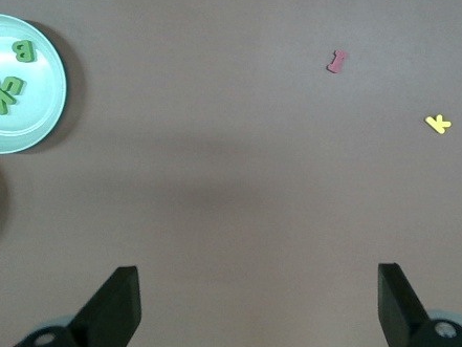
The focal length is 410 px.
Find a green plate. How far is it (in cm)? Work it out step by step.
Location: (2, 128)
Opposite edges: (8, 16), (8, 152)
Size in pixels = 152 − 16 = 136 px
True size ≈ 19.4 cm
Depth = focal length × true size ÷ size in pixels = 410 × 19.4 ÷ 136 = 58.5 cm
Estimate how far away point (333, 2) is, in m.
0.588
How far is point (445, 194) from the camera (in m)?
0.612
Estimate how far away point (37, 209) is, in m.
0.611
